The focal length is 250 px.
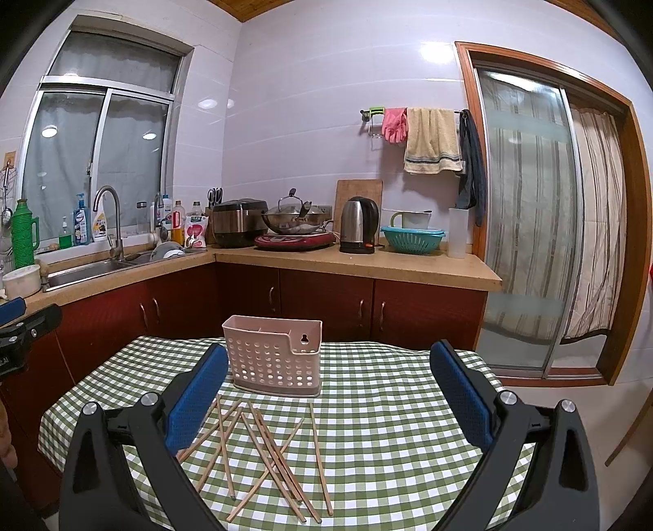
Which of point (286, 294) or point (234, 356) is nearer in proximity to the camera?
point (234, 356)

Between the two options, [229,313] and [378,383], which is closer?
[378,383]

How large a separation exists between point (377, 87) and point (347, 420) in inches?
61.47

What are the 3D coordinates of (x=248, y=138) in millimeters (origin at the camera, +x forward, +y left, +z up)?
(1537, 573, 983)

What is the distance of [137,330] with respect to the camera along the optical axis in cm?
70.5

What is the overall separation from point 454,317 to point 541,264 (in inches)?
42.44

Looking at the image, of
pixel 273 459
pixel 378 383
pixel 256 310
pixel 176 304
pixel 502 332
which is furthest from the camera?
pixel 502 332

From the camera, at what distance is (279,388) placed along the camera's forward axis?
458mm

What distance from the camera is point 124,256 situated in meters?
0.998

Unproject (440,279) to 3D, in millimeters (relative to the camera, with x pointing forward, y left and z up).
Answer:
(702, -338, -12)

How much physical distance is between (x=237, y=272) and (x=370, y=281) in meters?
0.580

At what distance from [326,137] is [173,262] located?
1.081m

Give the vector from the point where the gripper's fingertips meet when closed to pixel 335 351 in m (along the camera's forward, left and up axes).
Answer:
(0.515, -0.016, -0.164)

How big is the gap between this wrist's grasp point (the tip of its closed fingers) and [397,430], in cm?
35.0

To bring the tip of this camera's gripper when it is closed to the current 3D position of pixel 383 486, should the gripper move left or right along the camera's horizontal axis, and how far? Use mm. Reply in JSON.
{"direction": "right", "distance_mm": 76}

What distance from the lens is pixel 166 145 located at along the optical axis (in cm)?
128.5

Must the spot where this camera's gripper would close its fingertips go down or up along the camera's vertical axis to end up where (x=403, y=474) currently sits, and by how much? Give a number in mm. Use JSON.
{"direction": "down", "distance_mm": 254}

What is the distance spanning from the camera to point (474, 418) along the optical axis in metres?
0.066

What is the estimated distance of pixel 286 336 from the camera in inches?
16.69

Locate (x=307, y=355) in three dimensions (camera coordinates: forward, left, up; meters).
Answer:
(0.439, 0.038, -0.146)

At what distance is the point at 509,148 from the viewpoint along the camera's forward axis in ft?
3.668

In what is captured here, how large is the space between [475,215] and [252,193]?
1.381 m

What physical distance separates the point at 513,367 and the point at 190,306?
6.545 ft

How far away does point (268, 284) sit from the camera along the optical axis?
98.1 centimetres

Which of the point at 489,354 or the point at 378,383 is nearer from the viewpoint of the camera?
the point at 378,383

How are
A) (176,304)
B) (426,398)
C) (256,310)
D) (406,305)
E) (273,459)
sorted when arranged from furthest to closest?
(256,310) > (176,304) > (406,305) > (426,398) > (273,459)

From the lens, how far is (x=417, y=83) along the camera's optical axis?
103.9cm
